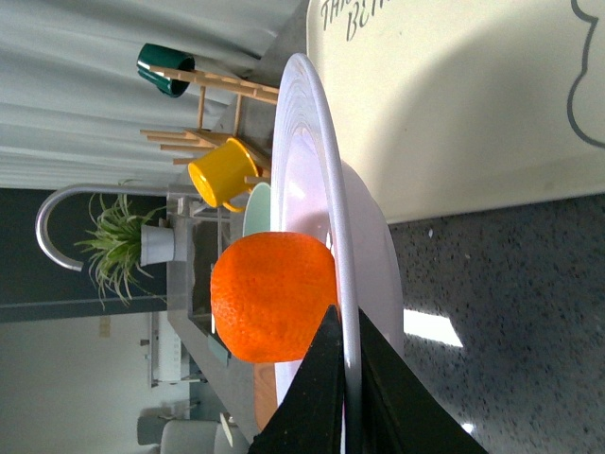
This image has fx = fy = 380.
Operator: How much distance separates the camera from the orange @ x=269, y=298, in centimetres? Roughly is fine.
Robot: 15 centimetres
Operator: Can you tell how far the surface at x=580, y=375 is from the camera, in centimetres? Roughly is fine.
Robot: 17 centimetres
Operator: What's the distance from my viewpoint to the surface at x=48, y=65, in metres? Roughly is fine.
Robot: 0.64 metres
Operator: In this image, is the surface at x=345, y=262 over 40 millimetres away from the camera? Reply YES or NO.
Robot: YES
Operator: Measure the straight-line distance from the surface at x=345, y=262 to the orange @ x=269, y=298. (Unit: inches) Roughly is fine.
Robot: 3 inches
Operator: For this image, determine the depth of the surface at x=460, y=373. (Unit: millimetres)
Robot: 233 millimetres
